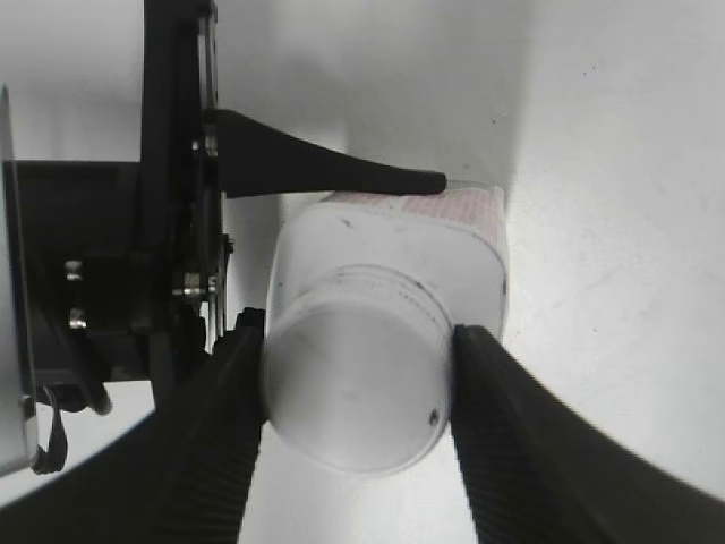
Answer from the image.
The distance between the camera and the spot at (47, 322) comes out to 138 mm.
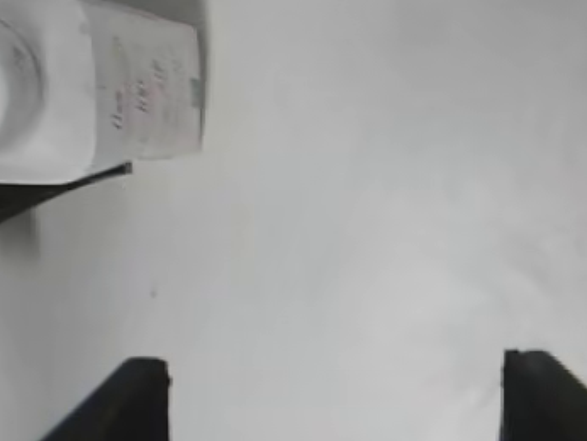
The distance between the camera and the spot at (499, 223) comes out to 309 mm.
